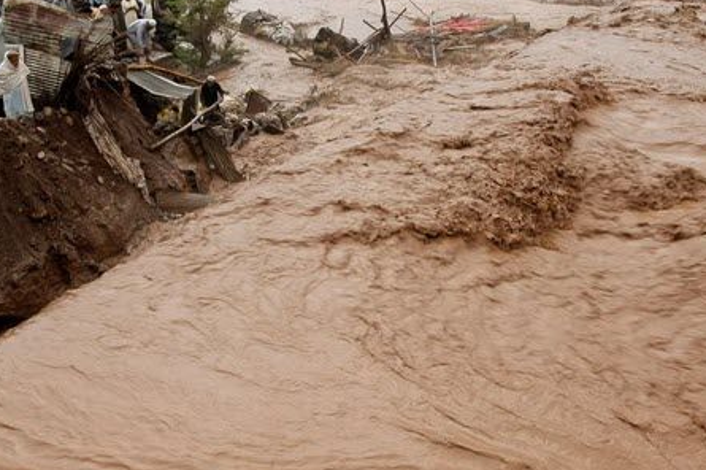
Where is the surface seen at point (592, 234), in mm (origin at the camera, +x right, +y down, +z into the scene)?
(2314, -12, 6772)

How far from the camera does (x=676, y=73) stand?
34.5 feet

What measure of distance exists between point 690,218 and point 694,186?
0.72m

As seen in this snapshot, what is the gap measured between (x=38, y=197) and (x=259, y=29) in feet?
36.2

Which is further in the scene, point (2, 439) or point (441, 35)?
point (441, 35)

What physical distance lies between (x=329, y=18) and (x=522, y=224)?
1427 centimetres

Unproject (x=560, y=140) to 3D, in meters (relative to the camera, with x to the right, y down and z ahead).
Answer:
(2.40, -1.09, 8.06)

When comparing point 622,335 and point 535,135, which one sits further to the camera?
point 535,135

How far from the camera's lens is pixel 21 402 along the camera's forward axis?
4542 millimetres

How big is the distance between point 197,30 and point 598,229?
32.5ft

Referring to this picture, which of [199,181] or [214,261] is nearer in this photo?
[214,261]

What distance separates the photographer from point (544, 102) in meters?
8.90

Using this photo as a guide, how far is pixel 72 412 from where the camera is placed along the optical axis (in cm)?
444

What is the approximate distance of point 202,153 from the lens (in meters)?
9.52

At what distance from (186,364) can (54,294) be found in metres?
3.05

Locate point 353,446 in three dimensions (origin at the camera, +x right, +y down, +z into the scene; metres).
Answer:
(0.00, 1.23, 4.09)

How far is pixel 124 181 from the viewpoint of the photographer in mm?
8397

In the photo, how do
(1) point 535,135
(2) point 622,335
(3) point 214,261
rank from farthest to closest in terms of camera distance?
(1) point 535,135 > (3) point 214,261 > (2) point 622,335

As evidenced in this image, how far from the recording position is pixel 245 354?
16.5 feet

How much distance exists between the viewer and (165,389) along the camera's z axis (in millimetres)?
4652

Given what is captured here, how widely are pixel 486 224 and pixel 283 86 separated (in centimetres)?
851

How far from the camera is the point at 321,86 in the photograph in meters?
13.8

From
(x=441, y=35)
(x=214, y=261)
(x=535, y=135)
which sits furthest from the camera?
(x=441, y=35)
